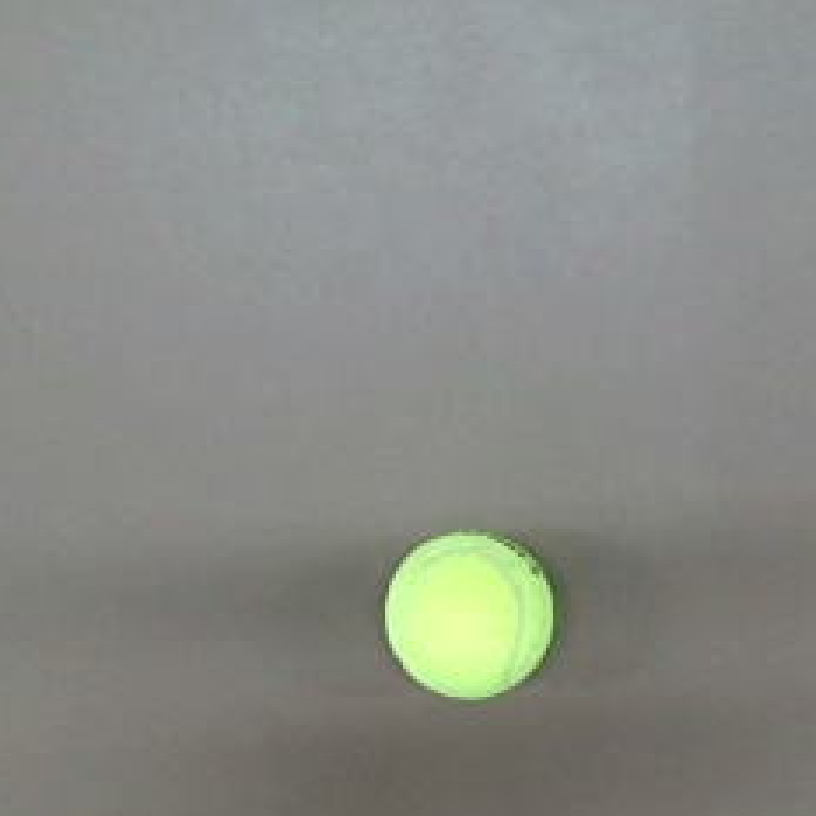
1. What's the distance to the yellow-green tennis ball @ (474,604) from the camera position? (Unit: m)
It's roughly 0.49 metres from the lens.
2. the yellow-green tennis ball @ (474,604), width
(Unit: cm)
The yellow-green tennis ball @ (474,604): about 6 centimetres.
